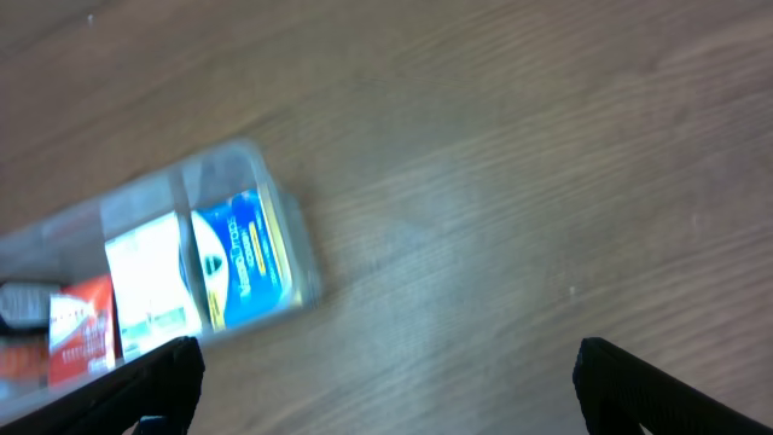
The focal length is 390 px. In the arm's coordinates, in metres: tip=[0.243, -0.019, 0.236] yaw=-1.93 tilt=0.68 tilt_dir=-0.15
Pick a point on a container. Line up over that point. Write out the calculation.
Container: at (52, 253)
Spot straight below the gripper: (432, 323)
Error right in the image ≈ -0.341 m
Error up in the image ≈ 0.058 m
Image right, in the arm's axes = (cos(yaw), sin(yaw)) = (cos(-1.93), sin(-1.93)) = (-0.352, -0.936)
Image up, in the arm's axes = (-sin(yaw), cos(yaw)) = (0.936, -0.352)
Move = error right × image right + error up × image up = -0.341 × (-0.352, -0.936) + 0.058 × (0.936, -0.352) = (0.174, 0.299) m
Goal = tip + move = (0.243, -0.019) + (0.174, 0.299) = (0.417, 0.280) m
Length of the move = √(0.174² + 0.299²) = 0.346 m
Lined up before the move (within 0.02 m)? 0.346 ≥ 0.02, so no
